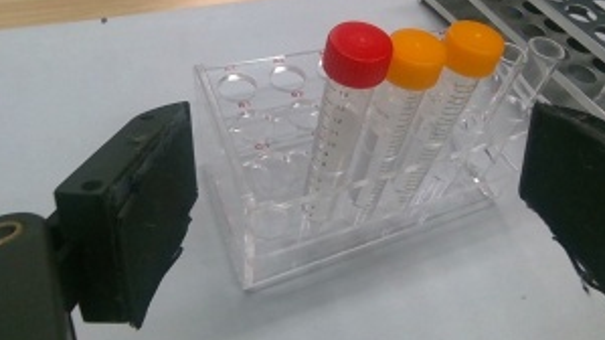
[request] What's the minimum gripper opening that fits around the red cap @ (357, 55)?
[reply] 20 mm
